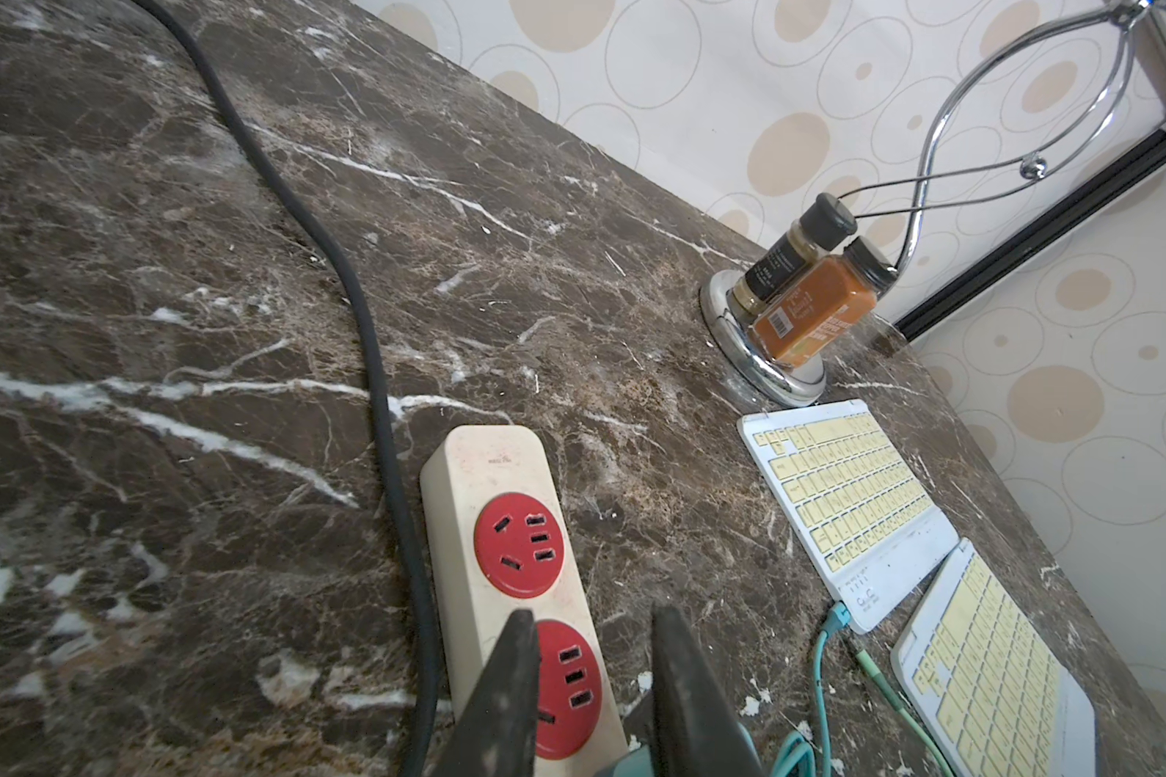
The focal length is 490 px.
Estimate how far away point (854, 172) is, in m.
0.666
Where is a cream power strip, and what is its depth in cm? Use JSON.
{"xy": [502, 553], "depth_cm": 17.8}
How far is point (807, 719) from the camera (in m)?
0.252
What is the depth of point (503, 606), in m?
0.169
